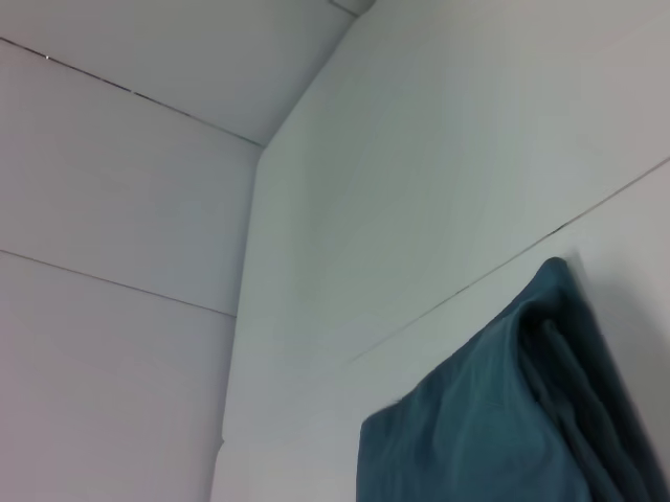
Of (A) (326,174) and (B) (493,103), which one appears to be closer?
(B) (493,103)

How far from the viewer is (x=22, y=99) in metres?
1.10

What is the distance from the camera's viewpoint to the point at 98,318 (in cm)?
100.4

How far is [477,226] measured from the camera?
0.55m

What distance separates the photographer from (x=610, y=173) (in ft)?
1.43

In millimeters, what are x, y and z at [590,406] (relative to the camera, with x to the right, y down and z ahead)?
(146, 90, 375)

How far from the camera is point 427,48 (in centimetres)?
75.8

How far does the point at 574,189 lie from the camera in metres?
0.46

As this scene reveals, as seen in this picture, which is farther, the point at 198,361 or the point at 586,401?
the point at 198,361

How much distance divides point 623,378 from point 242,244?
2.944ft

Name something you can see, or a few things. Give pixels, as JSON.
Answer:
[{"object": "shirt", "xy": [491, 430]}]

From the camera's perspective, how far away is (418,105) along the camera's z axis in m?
0.73

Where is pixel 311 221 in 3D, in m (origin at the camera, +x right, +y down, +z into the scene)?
(-0.044, -0.047, 0.926)

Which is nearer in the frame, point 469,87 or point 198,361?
point 469,87

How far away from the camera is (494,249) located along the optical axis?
20.55 inches

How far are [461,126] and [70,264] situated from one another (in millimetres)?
689

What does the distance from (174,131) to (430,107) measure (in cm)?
67.5

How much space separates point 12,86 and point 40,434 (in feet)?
1.96
